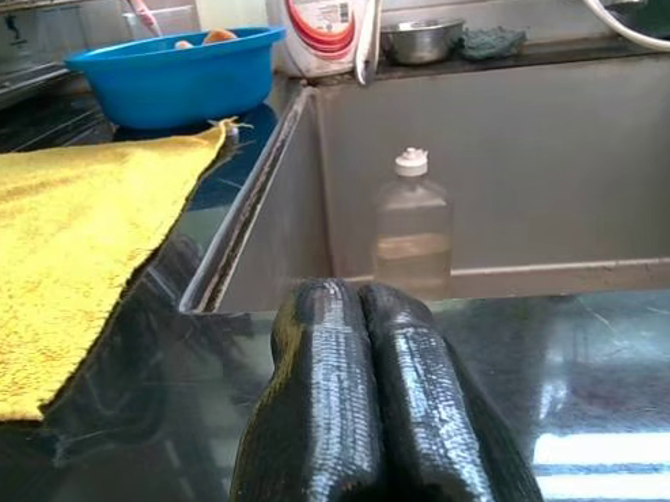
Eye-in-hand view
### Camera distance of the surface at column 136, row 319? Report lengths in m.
Looks like 0.169 metres.

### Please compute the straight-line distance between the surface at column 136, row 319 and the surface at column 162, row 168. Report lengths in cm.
Just about 15.0 centimetres.

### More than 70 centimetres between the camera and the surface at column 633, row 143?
No.

